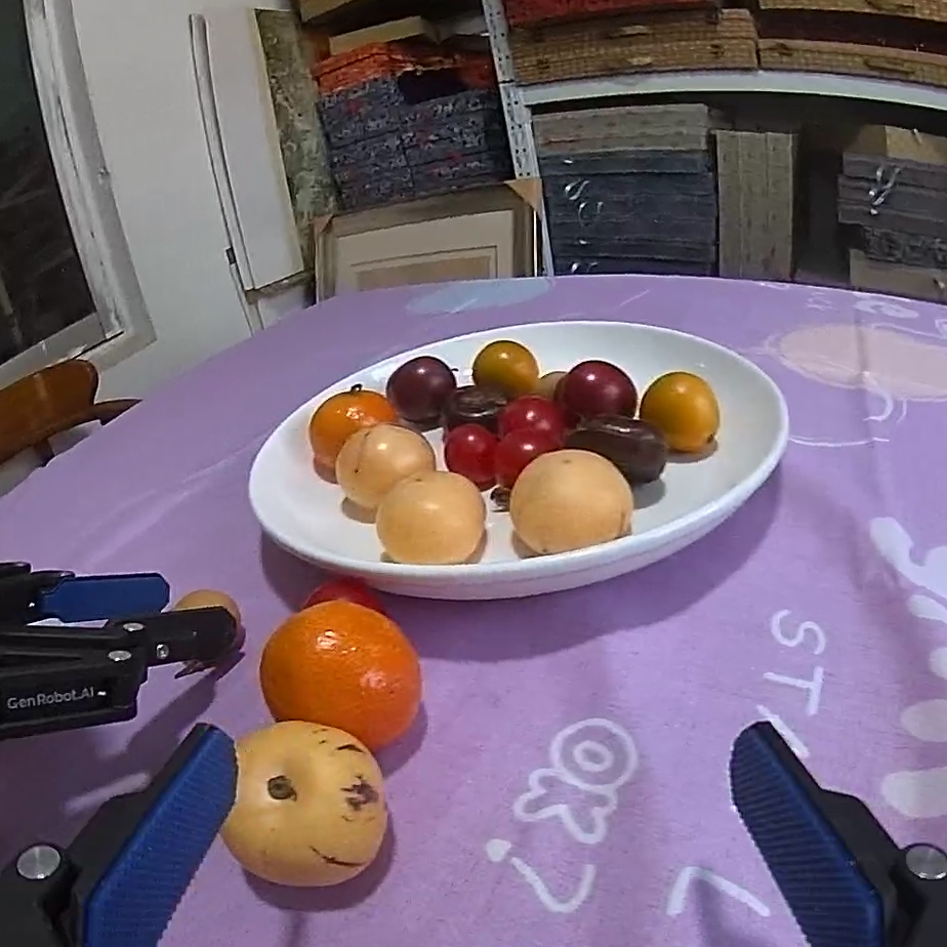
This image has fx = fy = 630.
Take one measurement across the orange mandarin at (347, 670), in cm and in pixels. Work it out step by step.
True size ≈ 4.8 cm
Opposite edges: (265, 645), (421, 694)
Size in pixels = √((421 − 265)² + (694 − 645)²) = 164 px
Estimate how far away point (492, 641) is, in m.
0.225
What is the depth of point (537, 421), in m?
0.288
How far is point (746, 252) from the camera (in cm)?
115.3
